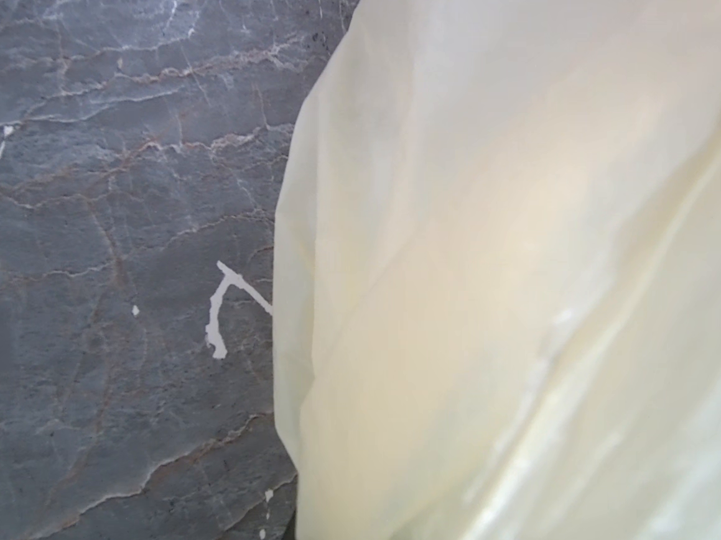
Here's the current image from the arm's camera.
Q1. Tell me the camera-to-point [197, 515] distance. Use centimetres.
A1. 11.1

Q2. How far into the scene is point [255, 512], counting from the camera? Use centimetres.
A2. 11.4

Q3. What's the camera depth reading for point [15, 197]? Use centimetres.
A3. 11.2

